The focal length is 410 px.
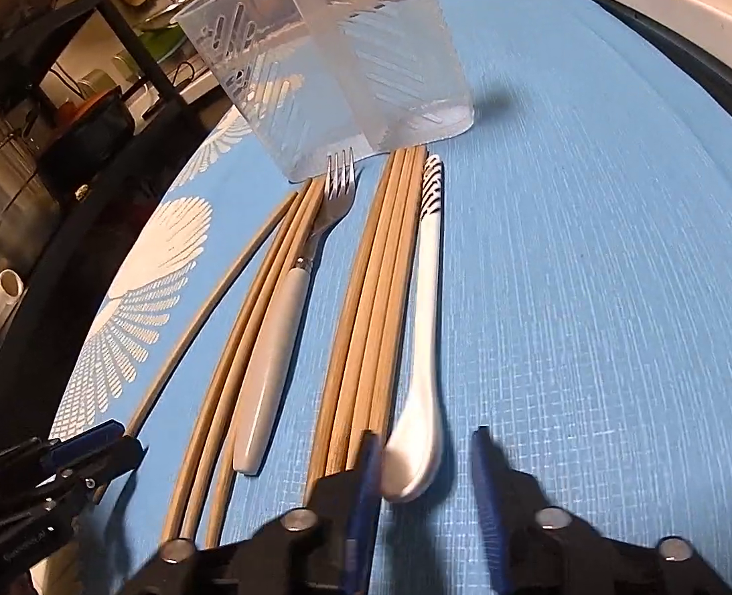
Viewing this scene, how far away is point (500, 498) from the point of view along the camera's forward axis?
79 millimetres

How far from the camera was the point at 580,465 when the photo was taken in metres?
0.100

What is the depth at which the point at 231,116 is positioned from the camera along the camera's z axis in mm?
534

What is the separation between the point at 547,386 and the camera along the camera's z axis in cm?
12.0

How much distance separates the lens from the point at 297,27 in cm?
20.1

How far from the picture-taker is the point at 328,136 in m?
0.259

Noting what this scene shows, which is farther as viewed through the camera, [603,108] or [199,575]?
[603,108]

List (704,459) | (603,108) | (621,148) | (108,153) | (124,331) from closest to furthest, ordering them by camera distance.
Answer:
(704,459) < (621,148) < (603,108) < (124,331) < (108,153)

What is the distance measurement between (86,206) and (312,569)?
75.1cm

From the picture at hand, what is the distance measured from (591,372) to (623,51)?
11.15 inches

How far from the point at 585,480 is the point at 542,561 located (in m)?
0.049

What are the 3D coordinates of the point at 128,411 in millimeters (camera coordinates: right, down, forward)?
(-156, 67, 226)

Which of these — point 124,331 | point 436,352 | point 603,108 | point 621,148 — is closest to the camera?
point 436,352

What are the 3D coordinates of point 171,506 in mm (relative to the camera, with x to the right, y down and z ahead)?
(-91, 89, 153)

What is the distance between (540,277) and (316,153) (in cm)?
18.4

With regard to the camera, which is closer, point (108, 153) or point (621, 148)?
point (621, 148)

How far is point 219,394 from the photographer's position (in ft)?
0.606

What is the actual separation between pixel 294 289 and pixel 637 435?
0.508ft

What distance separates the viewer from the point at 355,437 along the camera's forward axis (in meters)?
0.136

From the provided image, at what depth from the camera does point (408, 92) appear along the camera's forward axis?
228mm

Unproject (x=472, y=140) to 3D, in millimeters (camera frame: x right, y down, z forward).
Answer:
(60, -95, 227)

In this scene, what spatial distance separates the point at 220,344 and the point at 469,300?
0.446 ft

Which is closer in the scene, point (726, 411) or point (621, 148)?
point (726, 411)
